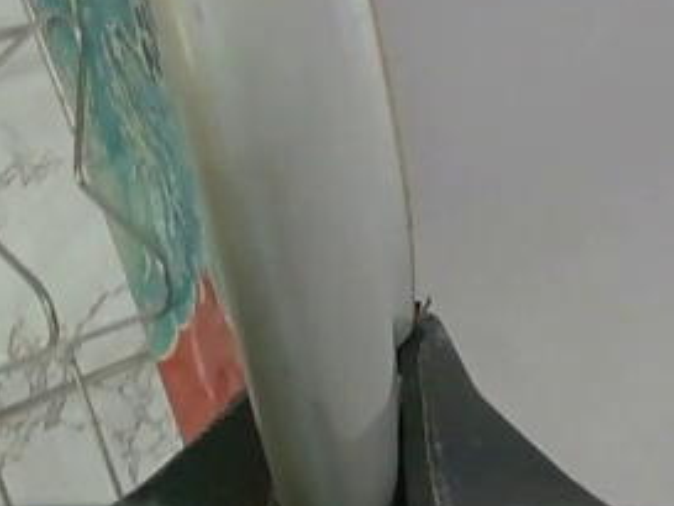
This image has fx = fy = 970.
the spot at (529,329) behind the spot at (297,452) (depth): 0.241 metres.
the spot at (527,70) camera depth: 0.244 metres.
the spot at (667,45) compared to the spot at (43,420), nearer: The spot at (667,45).
the spot at (77,294) depth estimate: 0.321 metres.
depth at the spot at (164,420): 0.327 metres.
